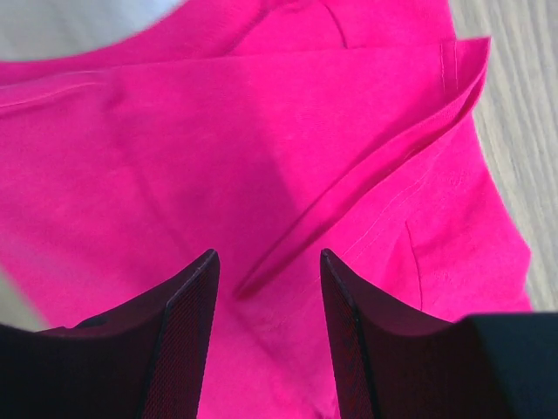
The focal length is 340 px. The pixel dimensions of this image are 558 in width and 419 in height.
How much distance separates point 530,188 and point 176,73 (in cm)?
21.1

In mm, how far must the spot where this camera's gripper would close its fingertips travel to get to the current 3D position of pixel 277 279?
40

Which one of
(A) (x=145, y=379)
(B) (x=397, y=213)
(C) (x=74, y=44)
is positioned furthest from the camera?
(B) (x=397, y=213)

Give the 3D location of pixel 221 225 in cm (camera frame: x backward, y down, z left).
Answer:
(-17.6, 0.7, 3.1)

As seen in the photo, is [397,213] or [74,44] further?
[397,213]

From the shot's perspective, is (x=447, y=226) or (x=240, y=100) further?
(x=447, y=226)

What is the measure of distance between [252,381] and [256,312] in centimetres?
4.4

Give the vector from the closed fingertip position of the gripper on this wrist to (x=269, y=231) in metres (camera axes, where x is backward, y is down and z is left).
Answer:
(-0.031, -0.009, 0.000)

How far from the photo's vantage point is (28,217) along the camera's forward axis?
0.161 metres

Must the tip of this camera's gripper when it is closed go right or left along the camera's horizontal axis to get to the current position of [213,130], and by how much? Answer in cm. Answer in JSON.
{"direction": "left", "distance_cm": 2.7}

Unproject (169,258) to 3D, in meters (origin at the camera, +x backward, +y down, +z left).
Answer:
(-0.175, 0.024, 0.057)

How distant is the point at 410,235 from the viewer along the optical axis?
19.3 cm

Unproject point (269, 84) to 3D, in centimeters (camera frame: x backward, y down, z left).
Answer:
(-16.3, -6.0, 0.5)

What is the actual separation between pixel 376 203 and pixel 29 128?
168mm

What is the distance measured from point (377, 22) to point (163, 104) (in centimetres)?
10.9

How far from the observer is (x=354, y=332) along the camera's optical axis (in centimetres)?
8.0

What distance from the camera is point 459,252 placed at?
19.7 cm

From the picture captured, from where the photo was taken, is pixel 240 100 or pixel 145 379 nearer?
pixel 145 379

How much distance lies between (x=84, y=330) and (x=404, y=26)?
17.6 centimetres

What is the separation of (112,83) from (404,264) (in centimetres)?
17.7

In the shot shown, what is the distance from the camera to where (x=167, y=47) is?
15.7 cm

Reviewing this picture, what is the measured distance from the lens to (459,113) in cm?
17.6

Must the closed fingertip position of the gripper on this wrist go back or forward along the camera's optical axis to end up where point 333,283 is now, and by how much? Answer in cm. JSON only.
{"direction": "back", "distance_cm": 3.8}

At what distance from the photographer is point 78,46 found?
0.155 metres

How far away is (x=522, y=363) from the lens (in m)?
0.030

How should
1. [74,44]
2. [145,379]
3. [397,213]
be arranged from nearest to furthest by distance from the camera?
[145,379] → [74,44] → [397,213]

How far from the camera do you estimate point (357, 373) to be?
0.078 m
